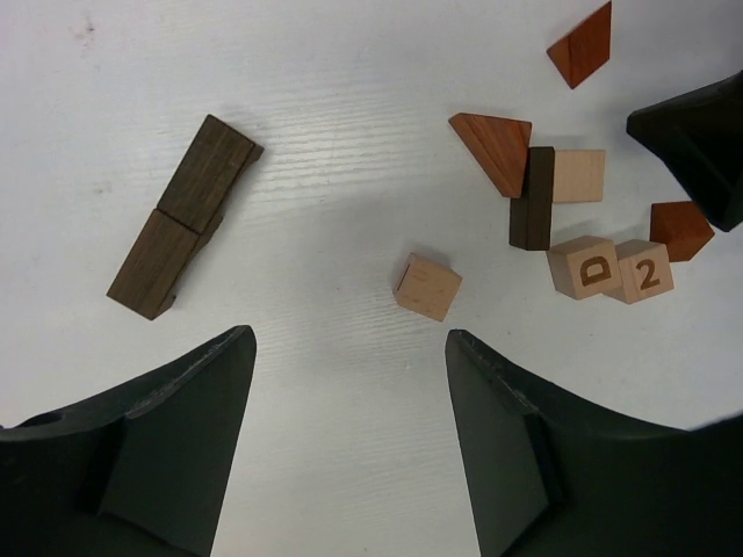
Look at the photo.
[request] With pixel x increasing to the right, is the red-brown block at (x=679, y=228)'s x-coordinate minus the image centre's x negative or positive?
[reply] positive
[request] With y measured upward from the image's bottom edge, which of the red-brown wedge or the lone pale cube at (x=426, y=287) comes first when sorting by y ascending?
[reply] the lone pale cube
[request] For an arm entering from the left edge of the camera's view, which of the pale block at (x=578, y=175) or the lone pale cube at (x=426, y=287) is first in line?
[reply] the lone pale cube
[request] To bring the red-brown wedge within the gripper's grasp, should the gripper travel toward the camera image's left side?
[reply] no
